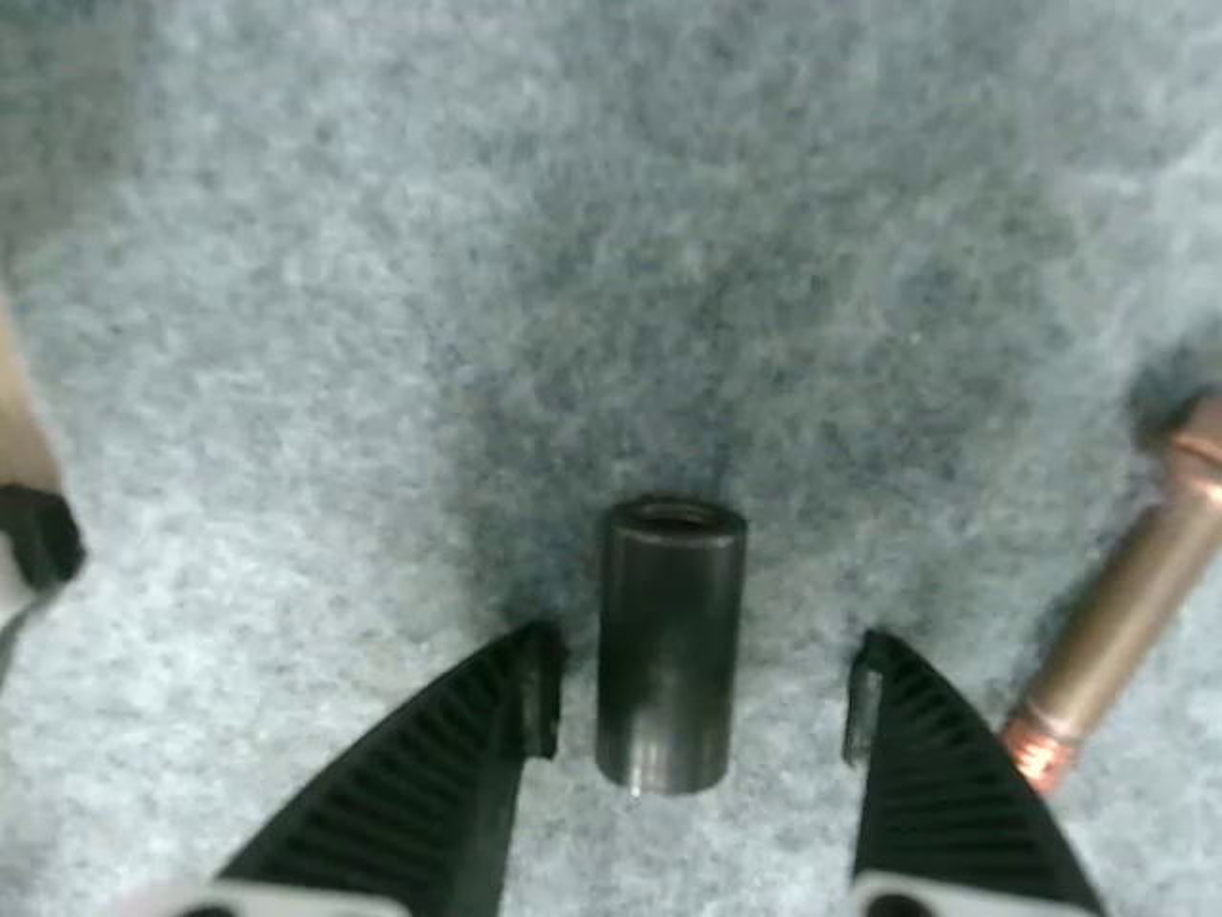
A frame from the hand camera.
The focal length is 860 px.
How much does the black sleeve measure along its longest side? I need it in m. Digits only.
0.043
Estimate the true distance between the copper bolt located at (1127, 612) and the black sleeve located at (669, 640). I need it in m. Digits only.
0.064
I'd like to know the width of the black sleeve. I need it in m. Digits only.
0.020
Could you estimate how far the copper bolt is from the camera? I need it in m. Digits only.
0.120
